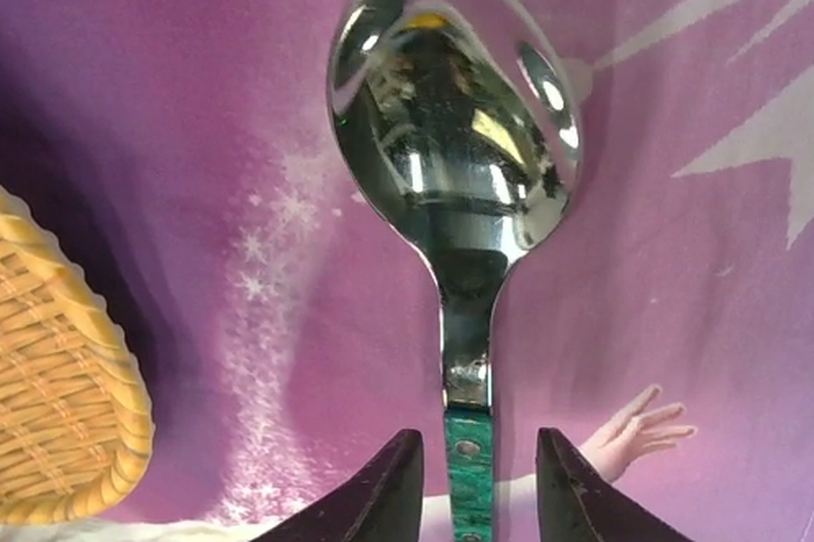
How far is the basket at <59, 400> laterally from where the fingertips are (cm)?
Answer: Left 11.4 cm.
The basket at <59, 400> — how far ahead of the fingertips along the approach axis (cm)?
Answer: 2.0 cm.
